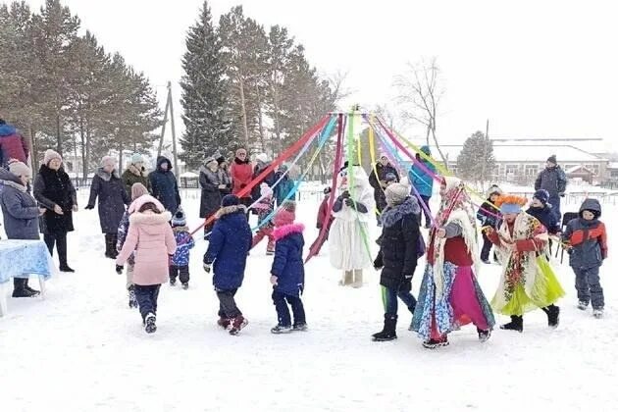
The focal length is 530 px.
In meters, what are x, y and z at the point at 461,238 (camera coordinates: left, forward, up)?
(-1.39, 4.82, -0.30)

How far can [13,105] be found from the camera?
26828mm

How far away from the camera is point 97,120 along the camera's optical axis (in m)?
33.6

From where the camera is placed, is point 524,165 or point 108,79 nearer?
point 108,79

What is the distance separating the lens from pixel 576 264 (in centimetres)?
609

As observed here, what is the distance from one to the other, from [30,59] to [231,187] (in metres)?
24.0

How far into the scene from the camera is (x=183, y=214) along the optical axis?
7.02 m

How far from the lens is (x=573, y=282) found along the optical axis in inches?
305

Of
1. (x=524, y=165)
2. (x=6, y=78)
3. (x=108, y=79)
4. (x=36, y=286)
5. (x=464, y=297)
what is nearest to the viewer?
(x=464, y=297)

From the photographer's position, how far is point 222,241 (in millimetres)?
5234

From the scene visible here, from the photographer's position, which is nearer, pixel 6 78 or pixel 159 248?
pixel 159 248

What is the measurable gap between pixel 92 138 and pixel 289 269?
132ft

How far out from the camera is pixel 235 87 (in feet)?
115

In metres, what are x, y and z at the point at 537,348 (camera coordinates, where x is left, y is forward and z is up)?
(-2.09, 4.84, -1.31)

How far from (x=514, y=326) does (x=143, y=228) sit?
3.88 meters

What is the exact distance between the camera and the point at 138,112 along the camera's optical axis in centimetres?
4053

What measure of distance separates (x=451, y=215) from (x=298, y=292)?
1.69 m

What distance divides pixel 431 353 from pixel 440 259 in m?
0.85

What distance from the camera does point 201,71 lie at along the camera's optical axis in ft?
103

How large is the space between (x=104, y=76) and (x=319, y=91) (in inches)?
651

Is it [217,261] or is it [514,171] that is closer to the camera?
[217,261]

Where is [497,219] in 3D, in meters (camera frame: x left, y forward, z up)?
(-3.11, 8.68, -0.22)

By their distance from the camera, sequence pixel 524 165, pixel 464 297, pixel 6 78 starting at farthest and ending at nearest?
pixel 524 165
pixel 6 78
pixel 464 297
